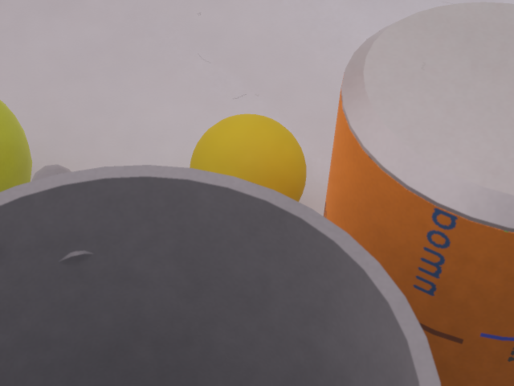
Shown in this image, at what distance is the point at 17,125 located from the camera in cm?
25.9

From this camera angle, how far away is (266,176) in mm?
256

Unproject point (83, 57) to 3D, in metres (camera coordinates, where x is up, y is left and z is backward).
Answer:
(0.059, 0.076, -0.354)

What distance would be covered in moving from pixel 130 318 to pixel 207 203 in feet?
0.128

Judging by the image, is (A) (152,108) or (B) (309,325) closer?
(B) (309,325)

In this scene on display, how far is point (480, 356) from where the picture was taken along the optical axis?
0.166 metres

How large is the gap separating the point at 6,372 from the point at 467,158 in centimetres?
9.9

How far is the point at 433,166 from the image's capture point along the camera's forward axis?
146 millimetres

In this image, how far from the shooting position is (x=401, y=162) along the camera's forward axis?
0.149 meters

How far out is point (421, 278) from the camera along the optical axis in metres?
0.158

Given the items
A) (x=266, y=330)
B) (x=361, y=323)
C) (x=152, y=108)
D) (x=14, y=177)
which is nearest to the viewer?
(x=361, y=323)

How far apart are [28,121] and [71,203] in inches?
7.52

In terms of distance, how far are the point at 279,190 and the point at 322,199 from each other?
0.132ft

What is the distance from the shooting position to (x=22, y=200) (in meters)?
0.137

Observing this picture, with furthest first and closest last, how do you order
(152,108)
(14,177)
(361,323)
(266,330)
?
1. (152,108)
2. (14,177)
3. (266,330)
4. (361,323)

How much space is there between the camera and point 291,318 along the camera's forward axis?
0.154 metres

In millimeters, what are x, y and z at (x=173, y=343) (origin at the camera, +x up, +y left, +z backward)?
(-33, 18, -175)

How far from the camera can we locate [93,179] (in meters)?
0.140

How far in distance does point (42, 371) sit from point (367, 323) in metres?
0.075

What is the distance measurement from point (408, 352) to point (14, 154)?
0.554ft

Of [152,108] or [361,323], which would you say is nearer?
[361,323]

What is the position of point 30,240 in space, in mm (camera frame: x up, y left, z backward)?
(-9, 40, -144)

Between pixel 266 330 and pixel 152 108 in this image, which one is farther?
pixel 152 108
